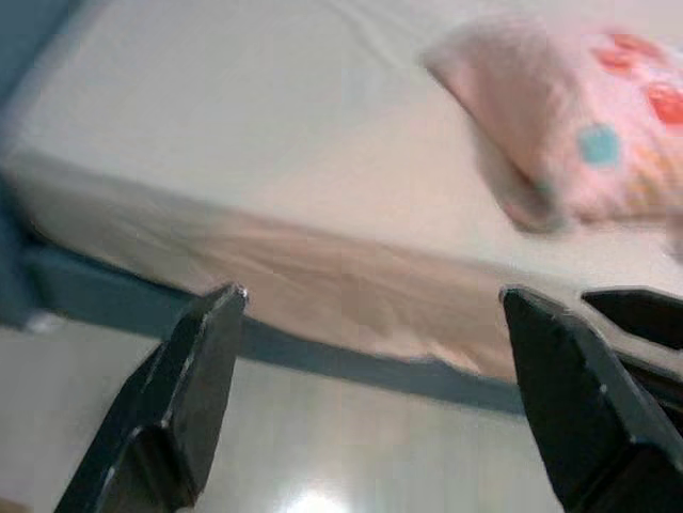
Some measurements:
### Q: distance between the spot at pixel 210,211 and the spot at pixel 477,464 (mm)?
Looks like 722mm.

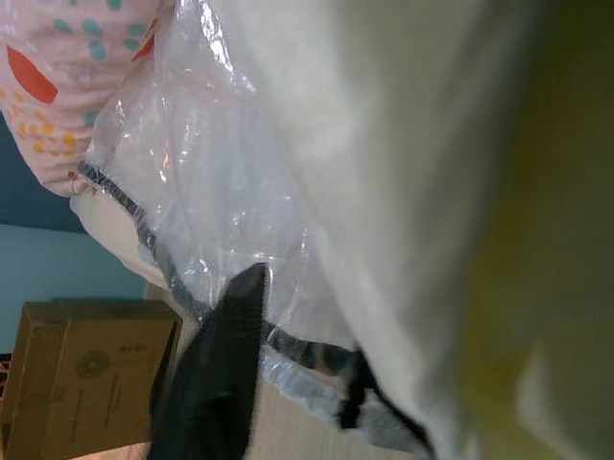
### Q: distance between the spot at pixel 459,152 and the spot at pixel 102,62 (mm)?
Looks like 308mm.

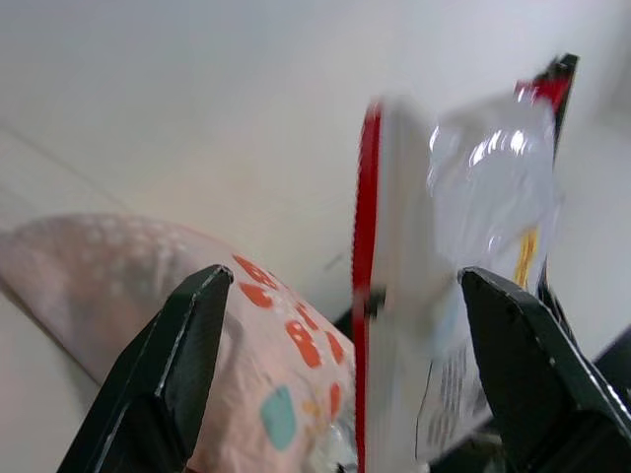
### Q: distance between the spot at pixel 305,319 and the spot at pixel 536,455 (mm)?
Looks like 504mm.

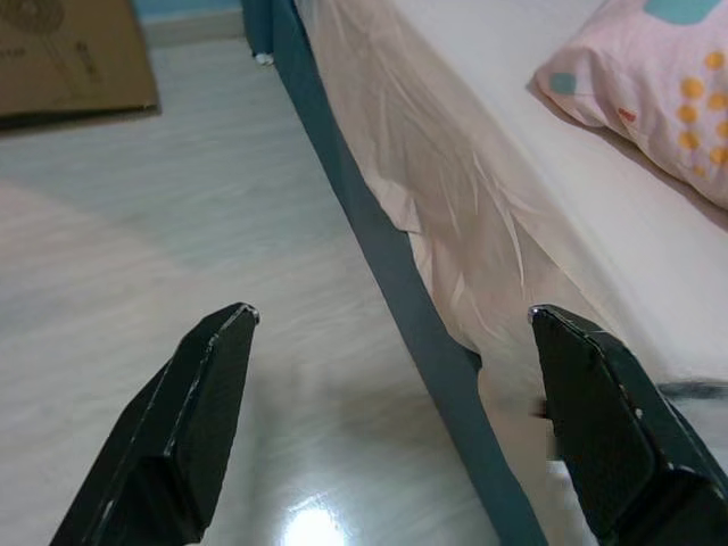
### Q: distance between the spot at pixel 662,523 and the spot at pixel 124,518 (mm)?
Looks like 78mm.

